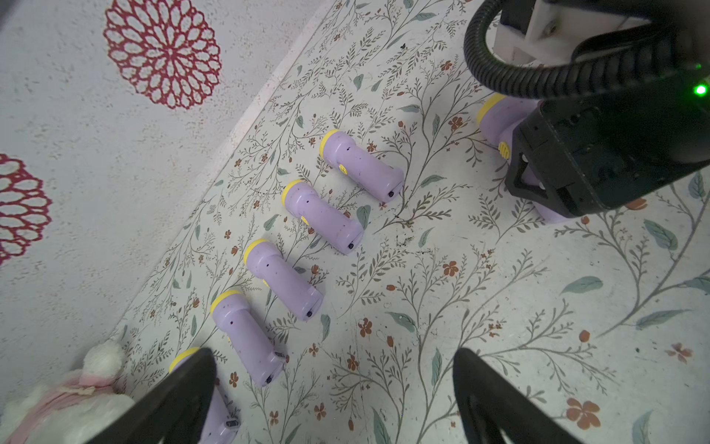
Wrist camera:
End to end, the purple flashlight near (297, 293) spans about 12.5 cm.
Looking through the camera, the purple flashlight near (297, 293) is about 29.0 cm away.
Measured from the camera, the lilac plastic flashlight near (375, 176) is 28.7 cm away.
